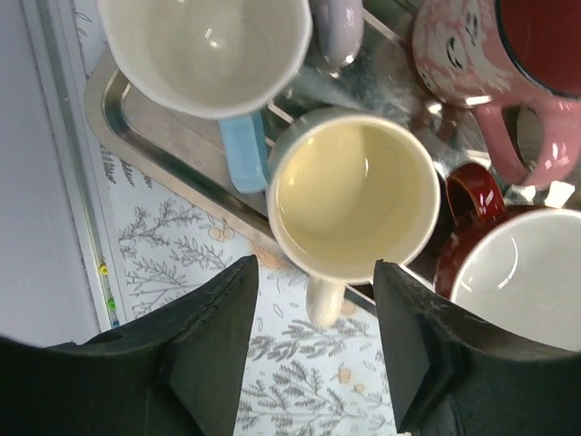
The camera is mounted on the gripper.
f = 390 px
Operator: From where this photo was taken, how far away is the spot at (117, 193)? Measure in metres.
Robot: 0.291 metres.
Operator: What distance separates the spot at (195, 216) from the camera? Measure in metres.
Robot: 0.294 metres.
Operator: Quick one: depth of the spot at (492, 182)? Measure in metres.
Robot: 0.210 metres.
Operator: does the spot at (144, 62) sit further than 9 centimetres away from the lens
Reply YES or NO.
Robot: YES.
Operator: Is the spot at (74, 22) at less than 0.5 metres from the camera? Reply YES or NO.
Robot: YES.
